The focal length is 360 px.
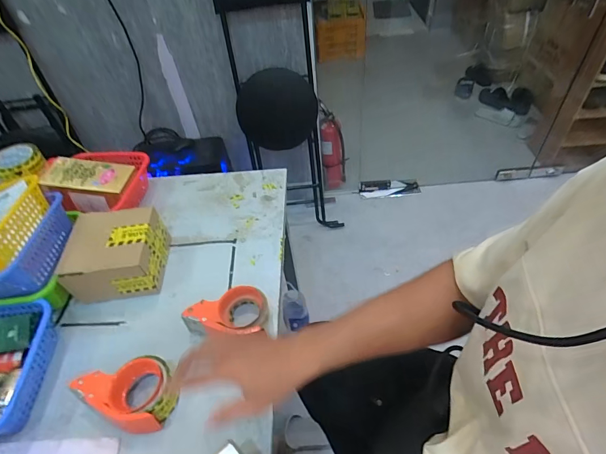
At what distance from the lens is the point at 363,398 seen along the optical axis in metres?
0.605

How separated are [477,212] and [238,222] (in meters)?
1.453

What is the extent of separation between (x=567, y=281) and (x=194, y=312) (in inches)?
20.49

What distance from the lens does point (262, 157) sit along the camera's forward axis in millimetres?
1573

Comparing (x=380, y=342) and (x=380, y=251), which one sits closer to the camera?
(x=380, y=342)

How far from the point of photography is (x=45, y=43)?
1.236 m

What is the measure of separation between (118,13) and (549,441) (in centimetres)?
150.2

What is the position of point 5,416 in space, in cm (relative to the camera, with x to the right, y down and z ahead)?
(-43.6, 27.8, 52.5)

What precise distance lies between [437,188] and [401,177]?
30.3cm

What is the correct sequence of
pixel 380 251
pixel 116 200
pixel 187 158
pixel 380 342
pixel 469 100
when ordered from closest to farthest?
1. pixel 380 342
2. pixel 116 200
3. pixel 187 158
4. pixel 380 251
5. pixel 469 100

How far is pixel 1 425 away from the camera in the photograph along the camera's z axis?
0.520 meters

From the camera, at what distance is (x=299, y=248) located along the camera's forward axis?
5.561 feet

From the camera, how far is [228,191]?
0.890 m

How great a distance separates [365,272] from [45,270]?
4.172 ft

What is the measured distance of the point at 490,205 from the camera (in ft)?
5.999

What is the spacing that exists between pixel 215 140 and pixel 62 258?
1.045 meters

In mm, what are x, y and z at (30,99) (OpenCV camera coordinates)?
(-1062, -499, 1397)

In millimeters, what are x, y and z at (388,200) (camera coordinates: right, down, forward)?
(452, -142, 1886)

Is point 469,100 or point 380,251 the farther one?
point 469,100

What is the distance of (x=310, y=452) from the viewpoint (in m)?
1.126

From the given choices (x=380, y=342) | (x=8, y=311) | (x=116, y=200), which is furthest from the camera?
(x=116, y=200)

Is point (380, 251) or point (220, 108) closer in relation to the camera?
point (220, 108)

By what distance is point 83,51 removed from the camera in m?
1.273
